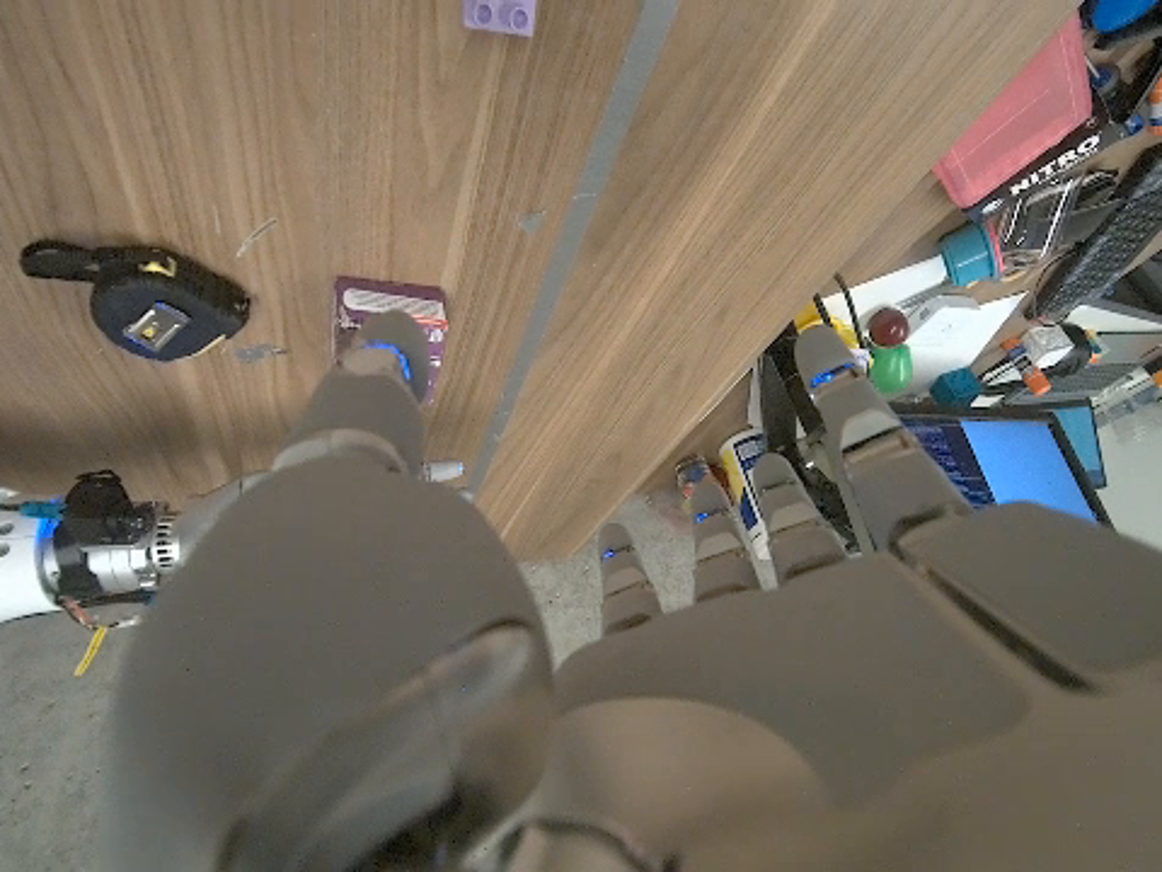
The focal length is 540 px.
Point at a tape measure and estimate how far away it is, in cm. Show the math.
Location: (160, 296)
Edge pixels: (109, 336), (154, 245)
Span in pixels = sqrt((154 - 109)^2 + (336 - 245)^2) = 102 px
Physical span ≈ 5.9 cm
Depth = focal length * physical span / span in pixels = 540 * 5.9 / 102 = 31.2 cm
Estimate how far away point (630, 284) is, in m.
0.443
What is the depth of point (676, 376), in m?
0.576
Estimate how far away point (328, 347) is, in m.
0.418
